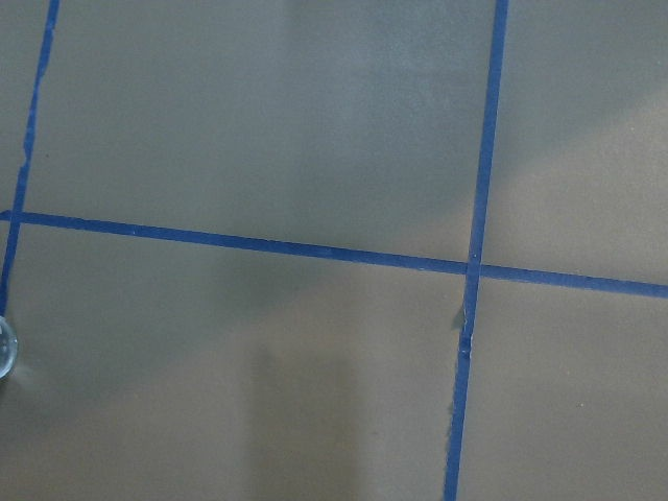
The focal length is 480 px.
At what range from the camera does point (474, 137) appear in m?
0.397

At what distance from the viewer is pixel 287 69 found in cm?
41.7

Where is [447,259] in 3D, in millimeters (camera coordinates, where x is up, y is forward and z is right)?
(-9, 392, 91)

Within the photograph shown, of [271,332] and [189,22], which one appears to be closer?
[271,332]

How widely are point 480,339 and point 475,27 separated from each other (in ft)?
0.848

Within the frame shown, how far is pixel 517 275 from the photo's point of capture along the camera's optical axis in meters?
0.385

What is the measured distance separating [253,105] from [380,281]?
186 millimetres

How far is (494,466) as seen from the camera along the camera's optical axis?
376 mm

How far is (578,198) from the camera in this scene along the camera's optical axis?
385mm

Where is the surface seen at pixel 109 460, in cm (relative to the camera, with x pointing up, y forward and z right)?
(-17.9, 40.6, -19.1)

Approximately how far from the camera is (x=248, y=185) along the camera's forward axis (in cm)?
41.3

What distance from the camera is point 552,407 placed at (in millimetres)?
375

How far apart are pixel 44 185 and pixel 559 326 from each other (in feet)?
1.495

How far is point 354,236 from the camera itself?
401 mm

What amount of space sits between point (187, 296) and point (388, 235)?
17.8 centimetres

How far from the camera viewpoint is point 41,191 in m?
0.431

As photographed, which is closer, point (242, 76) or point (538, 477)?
point (538, 477)

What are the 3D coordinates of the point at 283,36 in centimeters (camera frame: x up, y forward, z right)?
(18.5, 42.0, -4.5)

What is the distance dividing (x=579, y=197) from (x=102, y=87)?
42.0 cm

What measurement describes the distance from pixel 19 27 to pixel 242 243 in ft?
0.976

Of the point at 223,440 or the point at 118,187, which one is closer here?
the point at 223,440
